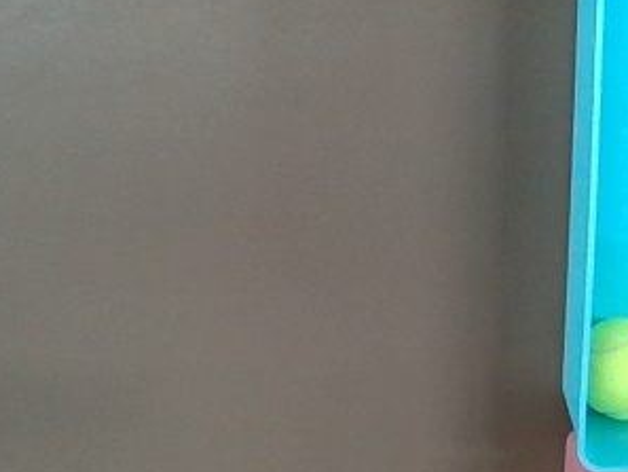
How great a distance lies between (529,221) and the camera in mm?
562

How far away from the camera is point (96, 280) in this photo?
0.602 meters

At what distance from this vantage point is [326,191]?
22.62 inches

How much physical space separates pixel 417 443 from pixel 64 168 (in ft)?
1.048

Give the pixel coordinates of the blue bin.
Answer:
[578,170]

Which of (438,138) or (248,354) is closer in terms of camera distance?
(438,138)

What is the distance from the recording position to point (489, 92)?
55.2 centimetres

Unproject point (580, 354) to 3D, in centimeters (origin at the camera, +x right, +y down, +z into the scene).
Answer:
(16.0, 7.1, 48.1)

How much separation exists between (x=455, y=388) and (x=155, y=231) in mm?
241

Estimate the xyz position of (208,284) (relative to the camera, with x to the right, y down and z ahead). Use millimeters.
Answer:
(-74, 34, 594)

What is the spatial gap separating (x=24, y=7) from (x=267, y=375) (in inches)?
12.13

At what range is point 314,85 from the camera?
0.565m

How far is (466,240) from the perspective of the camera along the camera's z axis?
0.569 metres

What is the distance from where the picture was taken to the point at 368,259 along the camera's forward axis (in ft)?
1.897

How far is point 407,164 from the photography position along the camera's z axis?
0.566m

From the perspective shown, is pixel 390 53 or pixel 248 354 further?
pixel 248 354

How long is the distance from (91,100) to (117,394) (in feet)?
0.696
